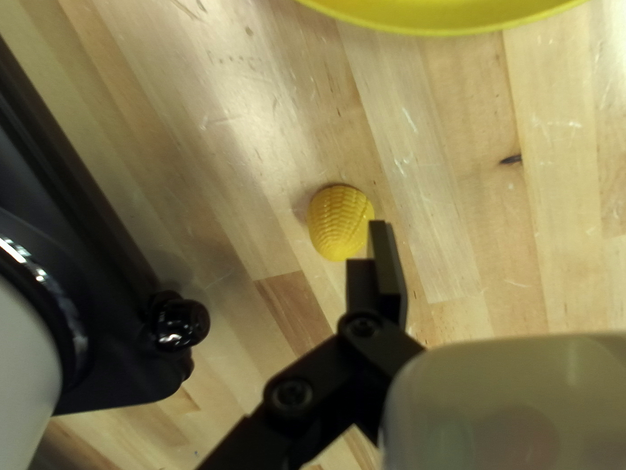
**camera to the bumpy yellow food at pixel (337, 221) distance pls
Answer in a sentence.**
The bumpy yellow food at pixel (337, 221) is at a depth of 25 cm.

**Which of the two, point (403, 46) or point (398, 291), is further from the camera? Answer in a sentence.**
Between point (403, 46) and point (398, 291), the more distant from the lens is point (403, 46).

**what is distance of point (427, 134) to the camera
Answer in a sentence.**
The range from the camera to point (427, 134) is 24 cm.

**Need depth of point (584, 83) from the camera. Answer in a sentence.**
The camera sees point (584, 83) at a depth of 21 cm.

